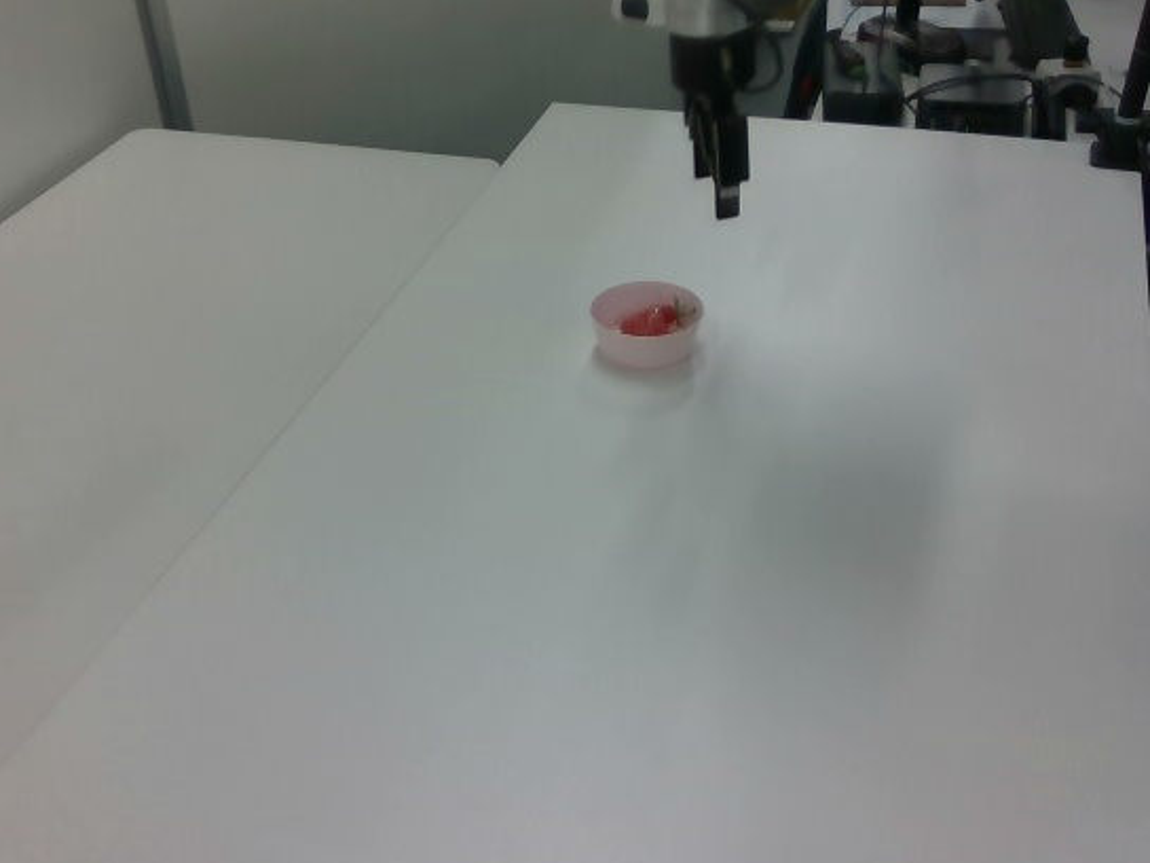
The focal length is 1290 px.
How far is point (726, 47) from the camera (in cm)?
111.7
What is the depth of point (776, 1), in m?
0.972
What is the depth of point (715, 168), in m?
1.166
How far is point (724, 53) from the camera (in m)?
1.121
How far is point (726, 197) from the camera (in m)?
1.178
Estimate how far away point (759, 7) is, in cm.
98.5
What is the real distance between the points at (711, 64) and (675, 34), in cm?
5.1
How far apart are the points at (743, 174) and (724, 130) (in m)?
0.045
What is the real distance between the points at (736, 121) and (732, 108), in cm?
2.8
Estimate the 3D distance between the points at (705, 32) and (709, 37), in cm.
1.5
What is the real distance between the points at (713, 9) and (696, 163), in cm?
19.9
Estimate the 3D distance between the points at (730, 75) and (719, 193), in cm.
10.7
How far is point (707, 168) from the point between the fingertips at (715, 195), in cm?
4.4
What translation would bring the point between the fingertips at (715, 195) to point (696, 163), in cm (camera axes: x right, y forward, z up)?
-1.4, 2.6, 3.6
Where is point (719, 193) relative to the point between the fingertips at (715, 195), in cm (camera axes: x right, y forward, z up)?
-0.6, -5.5, -0.9
